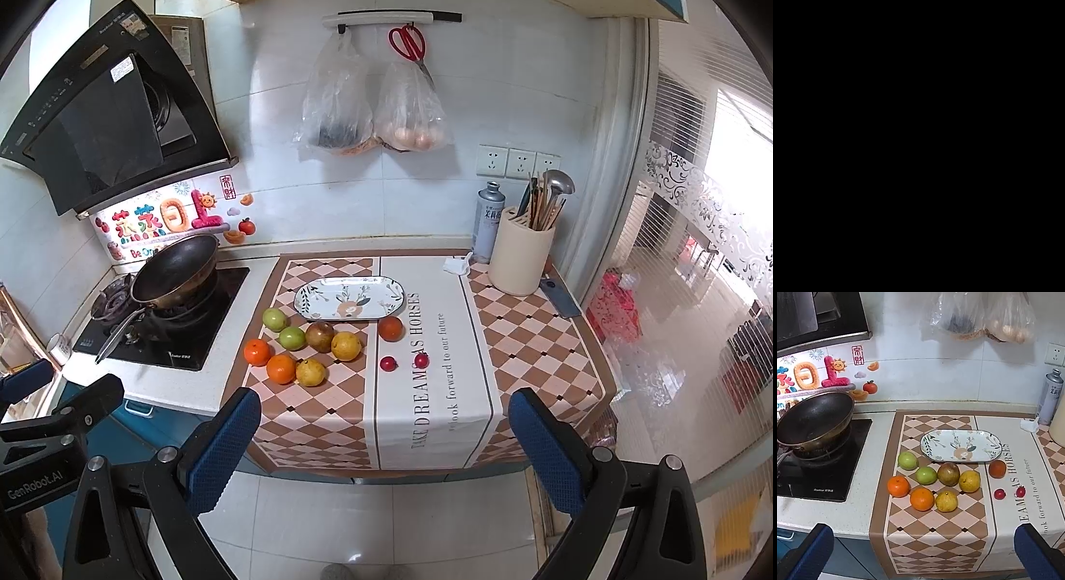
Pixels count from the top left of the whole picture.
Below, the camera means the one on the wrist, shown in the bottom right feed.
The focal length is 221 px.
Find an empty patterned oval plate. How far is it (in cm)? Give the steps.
Pixel: (962, 445)
Edges: (920, 445), (1001, 447)
Size in pixels = √((1001 − 920)² + (447 − 445)²) = 81 px
Physical size ≈ 27.7 cm
Distance from the camera = focal length × physical size ÷ size in pixels = 221 × 27.7 ÷ 81 = 75.6 cm
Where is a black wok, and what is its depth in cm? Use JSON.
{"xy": [814, 423], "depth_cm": 76.5}
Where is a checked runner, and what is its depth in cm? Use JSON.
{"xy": [935, 531], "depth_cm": 53.7}
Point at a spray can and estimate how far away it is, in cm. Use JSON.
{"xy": [1048, 398], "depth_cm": 75.4}
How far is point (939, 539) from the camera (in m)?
0.531
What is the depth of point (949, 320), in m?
0.538
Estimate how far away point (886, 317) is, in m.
0.635
